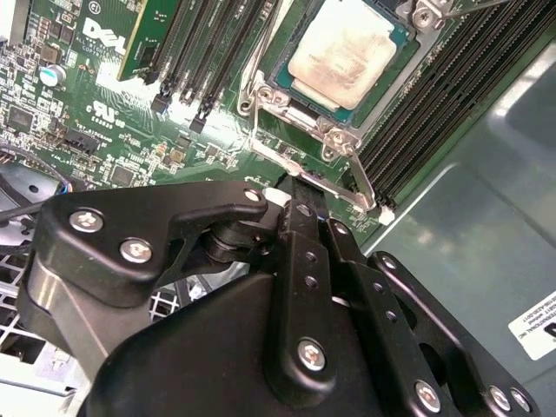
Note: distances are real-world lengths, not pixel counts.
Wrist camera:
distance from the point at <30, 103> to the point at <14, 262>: 10.6 centimeters
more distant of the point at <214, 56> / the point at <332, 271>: The point at <214, 56>
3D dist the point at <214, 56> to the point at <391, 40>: 8.6 centimeters
